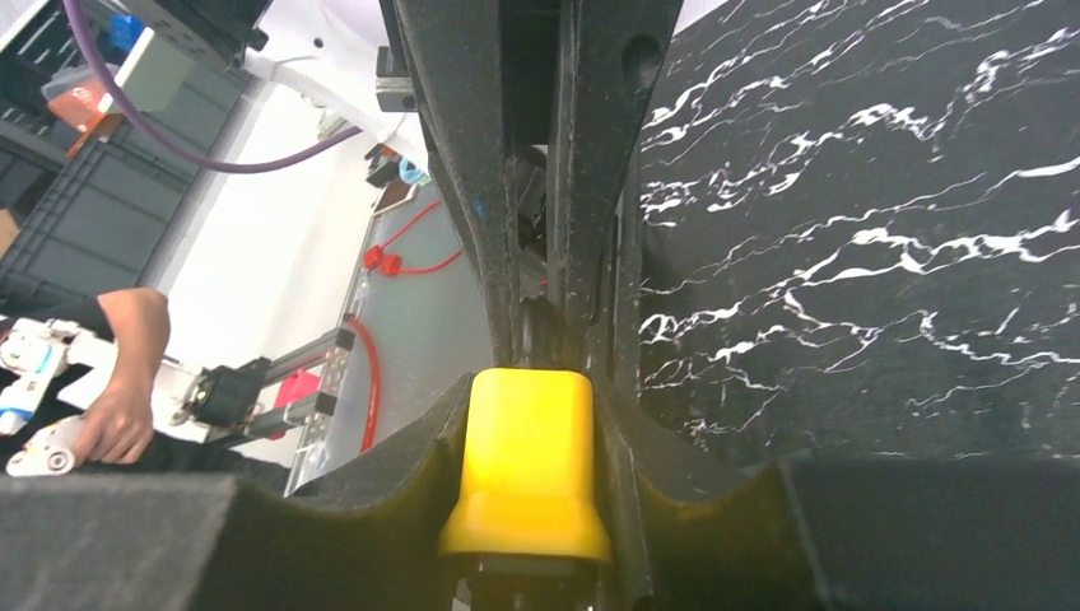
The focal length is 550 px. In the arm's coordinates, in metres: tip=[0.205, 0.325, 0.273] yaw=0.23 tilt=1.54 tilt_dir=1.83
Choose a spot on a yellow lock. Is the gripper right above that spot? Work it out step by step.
Yellow lock: at (526, 514)
Where the gripper would land: (824, 555)
Error right in the image ≈ 0.028 m (measured in the arm's xy plane; from this camera angle, the point appears left of the landing spot)
Error up in the image ≈ -0.050 m (measured in the arm's xy plane; from this camera angle, the point appears above the landing spot)
Image right, in the arm's axes = (cos(yaw), sin(yaw)) = (cos(0.23), sin(0.23)) = (0.974, 0.228)
Image up, in the arm's axes = (-sin(yaw), cos(yaw)) = (-0.228, 0.974)
Move = error right · image right + error up · image up = 0.028 · (0.974, 0.228) + (-0.050) · (-0.228, 0.974) = (0.039, -0.042) m
Goal = tip + move = (0.205, 0.325) + (0.039, -0.042) = (0.244, 0.283) m
Length of the move = √(0.039² + (-0.042)²) = 0.057 m
Lined up (within 0.02 m)? 0.057 ≥ 0.02, so no
